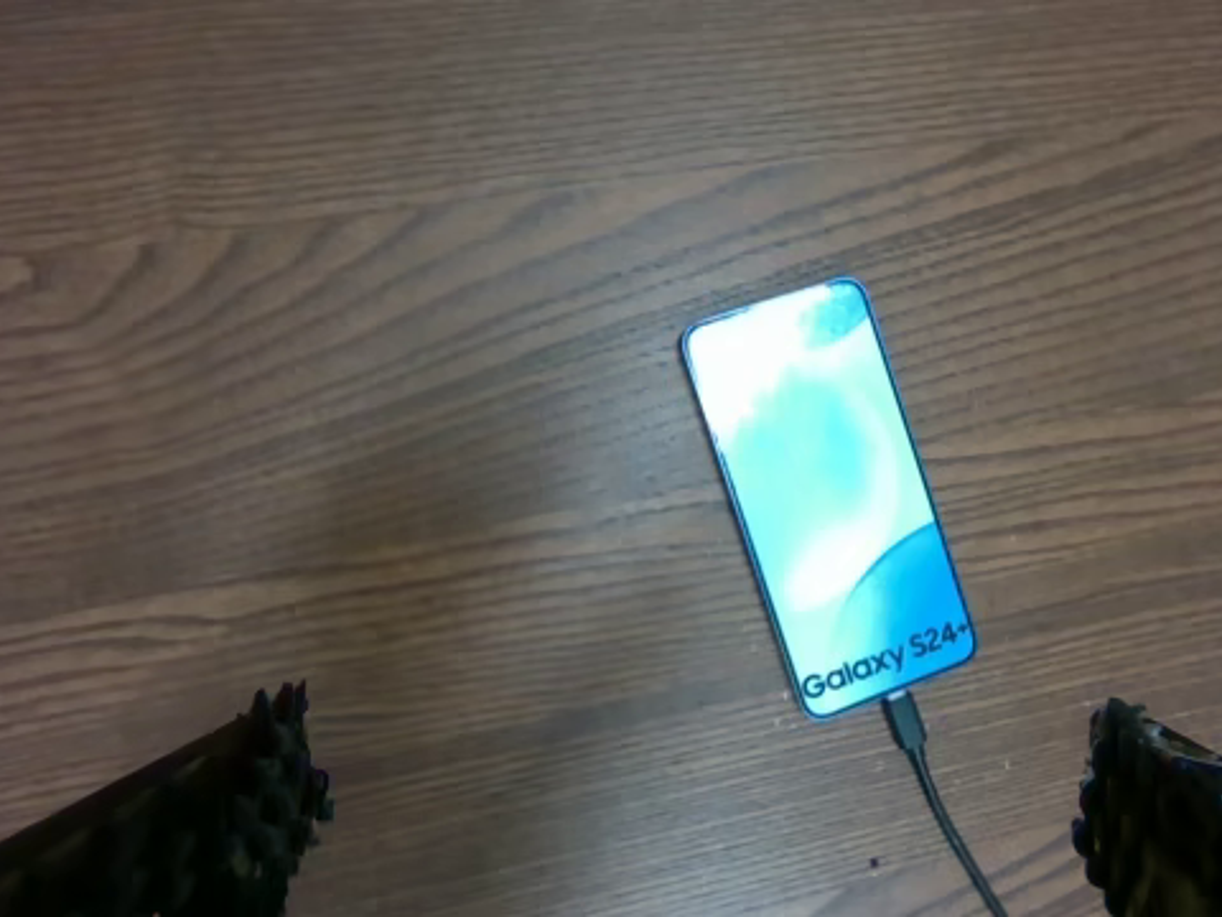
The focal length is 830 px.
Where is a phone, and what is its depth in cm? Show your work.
Location: (785, 357)
Opposite edges: (768, 302), (892, 690)
Span in the image = √((892 − 768)² + (690 − 302)²) = 407 px
True span ≈ 15.7 cm
Distance from the camera = focal length × true span ÷ span in the image = 830 × 15.7 ÷ 407 = 32.0 cm
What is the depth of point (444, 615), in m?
0.300
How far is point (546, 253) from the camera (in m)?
0.310
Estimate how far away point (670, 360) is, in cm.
31.7
